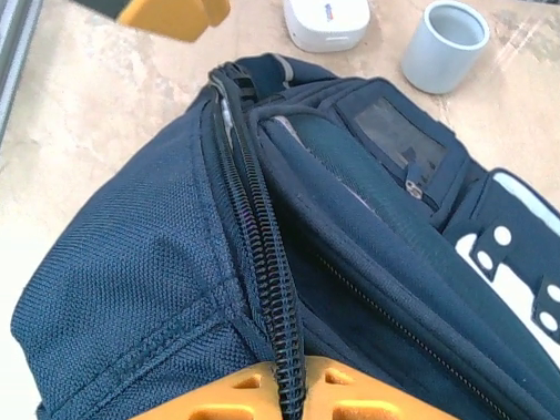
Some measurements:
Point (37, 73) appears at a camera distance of 44.9 centimeters.
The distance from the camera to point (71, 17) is 49.2 centimeters.
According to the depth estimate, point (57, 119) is 42.6 centimeters from the camera.
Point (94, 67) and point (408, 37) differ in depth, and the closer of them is point (94, 67).
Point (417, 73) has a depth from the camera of 49.5 centimeters.
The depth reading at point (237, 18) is 52.6 centimeters.
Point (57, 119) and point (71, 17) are 14.3 centimeters apart.
